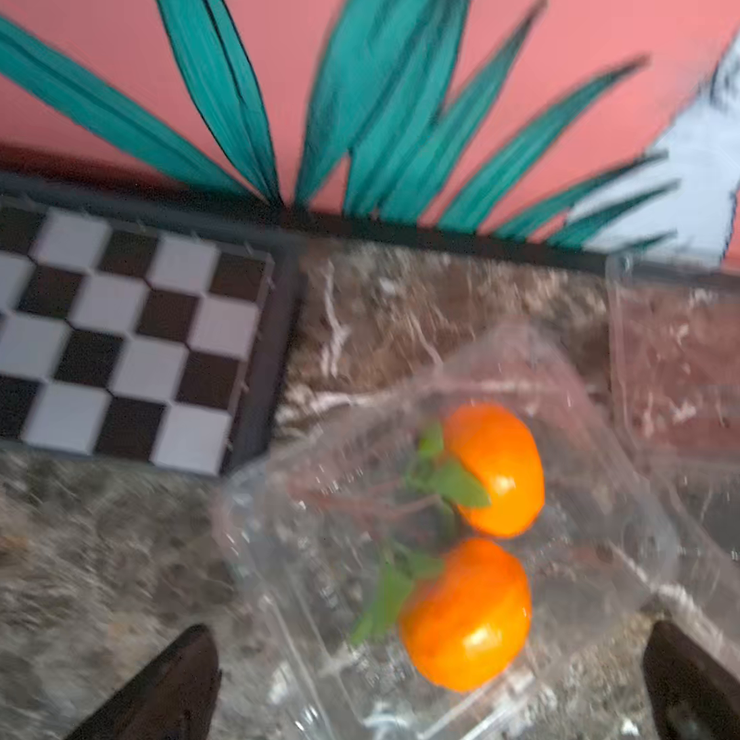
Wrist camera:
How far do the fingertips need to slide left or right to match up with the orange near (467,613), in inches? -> 0.6in to the right.
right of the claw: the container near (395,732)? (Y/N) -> N.
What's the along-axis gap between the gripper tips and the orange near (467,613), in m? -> Roughly 0.062m.
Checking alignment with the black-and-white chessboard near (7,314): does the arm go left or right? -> Left.
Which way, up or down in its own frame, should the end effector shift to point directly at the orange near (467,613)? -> Down.
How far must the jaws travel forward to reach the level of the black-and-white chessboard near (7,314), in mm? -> Roughly 143mm.
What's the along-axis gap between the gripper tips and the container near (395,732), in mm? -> Roughly 65mm.
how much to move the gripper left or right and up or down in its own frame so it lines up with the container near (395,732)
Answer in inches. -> 0.6in to the left; 6.0in down.
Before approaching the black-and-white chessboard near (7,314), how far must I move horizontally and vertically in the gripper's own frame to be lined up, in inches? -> 7.7in to the left; 0.8in up.
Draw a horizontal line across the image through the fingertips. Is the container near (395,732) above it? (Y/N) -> N.
